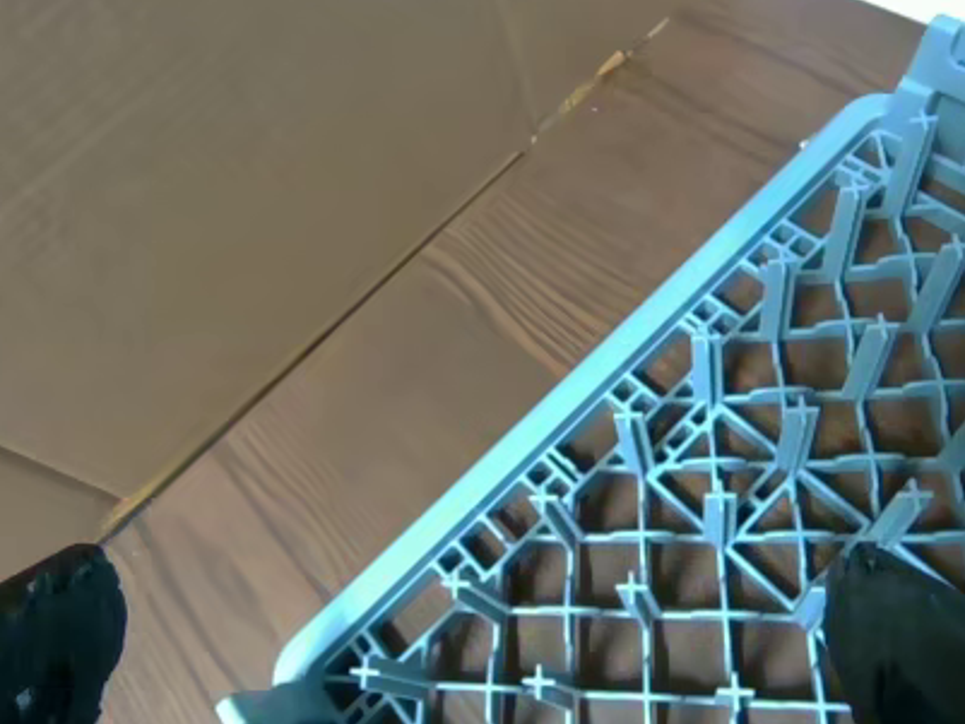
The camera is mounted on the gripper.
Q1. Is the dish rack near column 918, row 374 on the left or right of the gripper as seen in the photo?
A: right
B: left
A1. A

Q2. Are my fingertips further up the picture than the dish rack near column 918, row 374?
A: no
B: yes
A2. A

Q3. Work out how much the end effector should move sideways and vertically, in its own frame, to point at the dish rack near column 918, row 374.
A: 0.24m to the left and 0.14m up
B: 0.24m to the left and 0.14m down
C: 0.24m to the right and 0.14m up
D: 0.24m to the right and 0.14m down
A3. D

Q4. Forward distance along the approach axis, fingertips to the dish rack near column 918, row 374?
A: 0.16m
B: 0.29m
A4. B

